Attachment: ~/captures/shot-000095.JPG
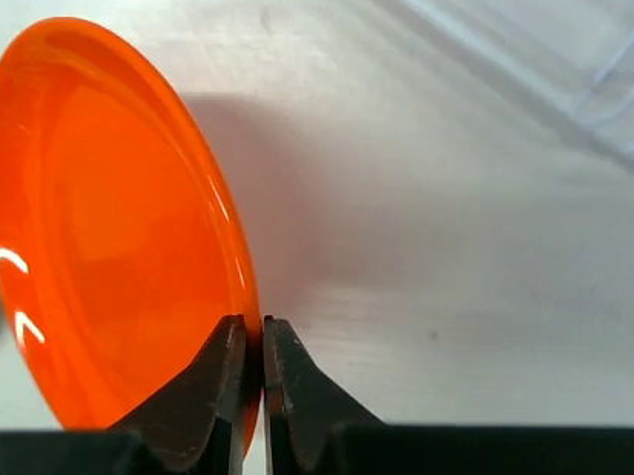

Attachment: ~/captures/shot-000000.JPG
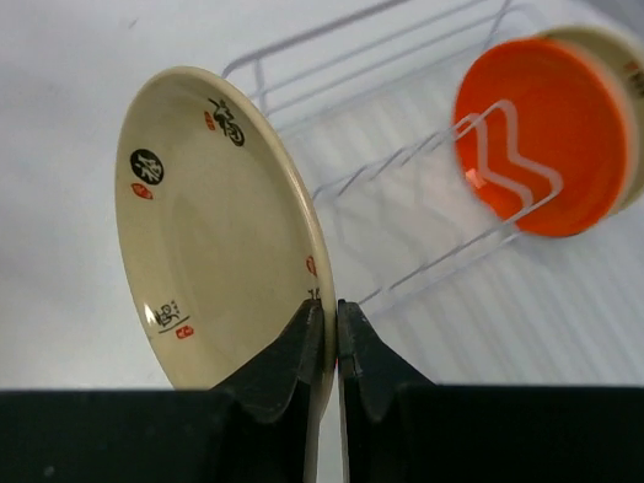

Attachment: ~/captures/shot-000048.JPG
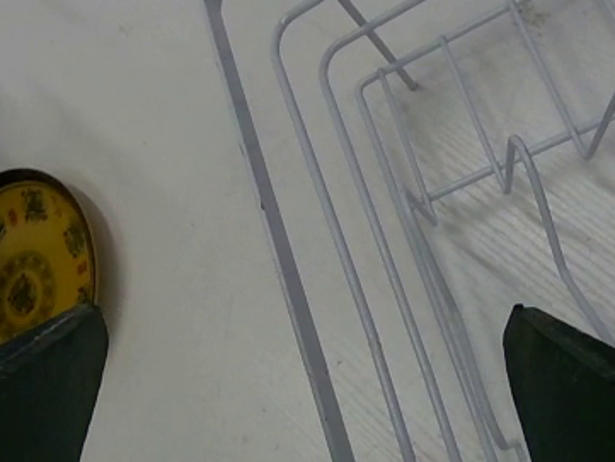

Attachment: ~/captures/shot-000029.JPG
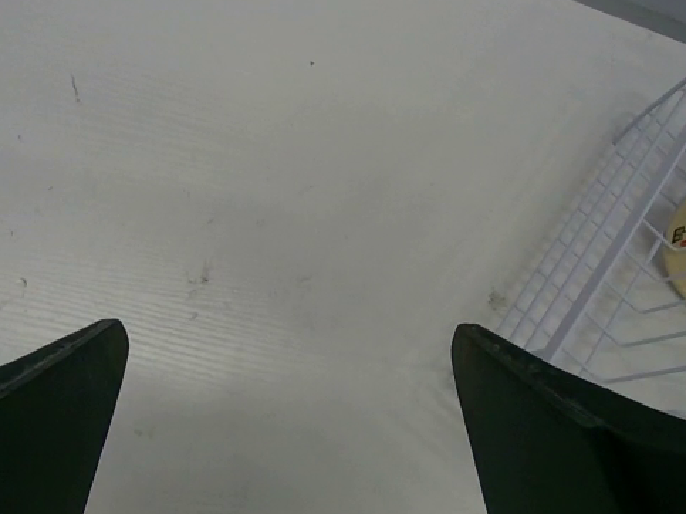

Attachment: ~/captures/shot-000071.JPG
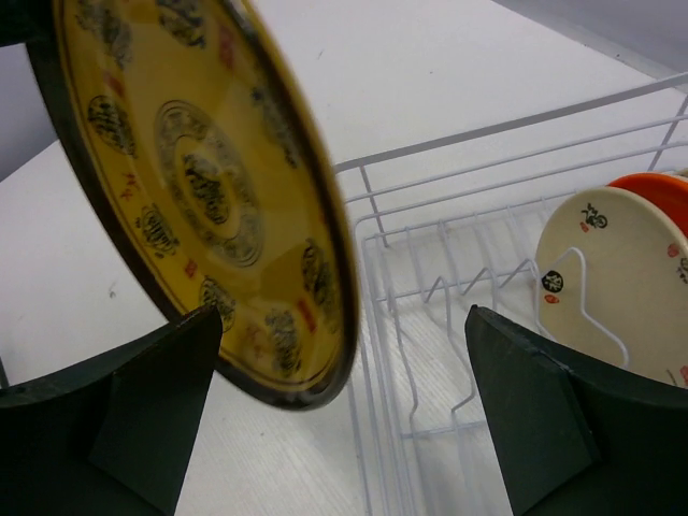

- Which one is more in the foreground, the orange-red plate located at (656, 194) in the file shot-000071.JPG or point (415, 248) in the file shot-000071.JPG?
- Comparing the orange-red plate located at (656, 194) in the file shot-000071.JPG with point (415, 248) in the file shot-000071.JPG, the nearer to the camera is the orange-red plate located at (656, 194) in the file shot-000071.JPG.
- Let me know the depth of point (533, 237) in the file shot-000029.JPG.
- The camera is separated from point (533, 237) in the file shot-000029.JPG by 40 centimeters.
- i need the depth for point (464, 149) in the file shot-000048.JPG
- In camera coordinates, point (464, 149) in the file shot-000048.JPG has a depth of 29 centimeters.
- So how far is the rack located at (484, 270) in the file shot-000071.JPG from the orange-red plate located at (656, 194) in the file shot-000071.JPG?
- As the crow flies, the rack located at (484, 270) in the file shot-000071.JPG to the orange-red plate located at (656, 194) in the file shot-000071.JPG is 15 centimeters.
